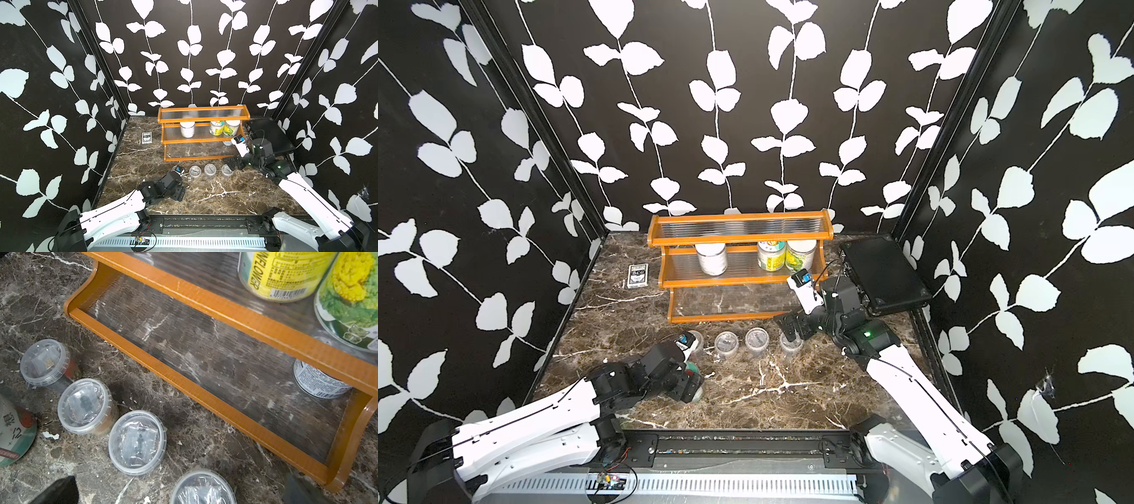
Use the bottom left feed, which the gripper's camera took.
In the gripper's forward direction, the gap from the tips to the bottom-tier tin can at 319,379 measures 6.6 in.
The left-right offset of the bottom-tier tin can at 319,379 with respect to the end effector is 6.8 in right.
